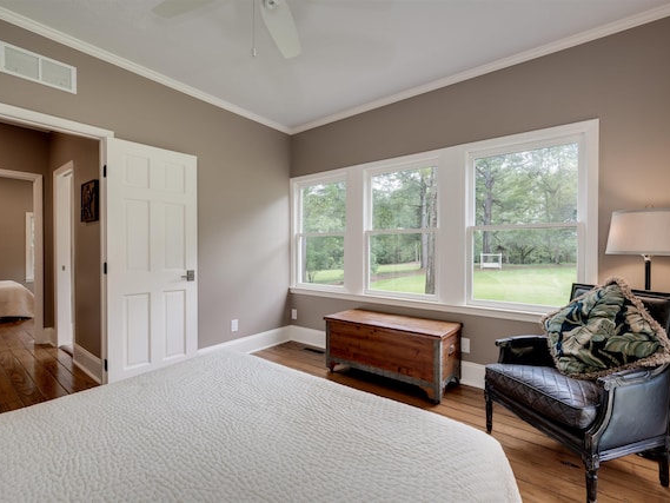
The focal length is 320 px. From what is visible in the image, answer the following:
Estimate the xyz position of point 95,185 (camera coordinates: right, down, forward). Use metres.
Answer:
(-2.25, -0.62, 2.89)

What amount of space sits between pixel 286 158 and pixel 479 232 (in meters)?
2.58

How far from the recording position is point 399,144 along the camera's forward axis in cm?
333

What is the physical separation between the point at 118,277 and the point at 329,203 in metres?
2.37

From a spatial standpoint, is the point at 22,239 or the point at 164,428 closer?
the point at 164,428

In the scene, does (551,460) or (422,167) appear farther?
(422,167)

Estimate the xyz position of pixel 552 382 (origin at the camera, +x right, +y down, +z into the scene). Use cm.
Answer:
(123, 74, 183)

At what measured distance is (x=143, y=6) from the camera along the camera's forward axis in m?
2.03

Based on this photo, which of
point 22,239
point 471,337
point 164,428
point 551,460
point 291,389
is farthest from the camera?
point 22,239

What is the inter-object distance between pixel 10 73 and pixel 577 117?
408cm

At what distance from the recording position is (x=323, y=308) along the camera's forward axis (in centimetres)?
392

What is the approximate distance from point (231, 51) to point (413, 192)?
210 cm

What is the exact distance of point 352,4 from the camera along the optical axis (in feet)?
6.72

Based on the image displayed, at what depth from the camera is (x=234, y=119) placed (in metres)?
3.55

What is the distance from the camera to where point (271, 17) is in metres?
1.63

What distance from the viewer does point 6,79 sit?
2.08 meters

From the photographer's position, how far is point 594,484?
4.97 feet

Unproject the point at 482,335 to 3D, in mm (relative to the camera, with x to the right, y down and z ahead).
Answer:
(1298, 741, 2851)

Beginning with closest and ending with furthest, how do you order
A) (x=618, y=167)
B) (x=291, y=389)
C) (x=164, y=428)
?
1. (x=164, y=428)
2. (x=291, y=389)
3. (x=618, y=167)

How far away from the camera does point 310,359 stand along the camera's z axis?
3516 millimetres

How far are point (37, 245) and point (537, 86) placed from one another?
5.70 meters

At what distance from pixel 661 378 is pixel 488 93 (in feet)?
7.75
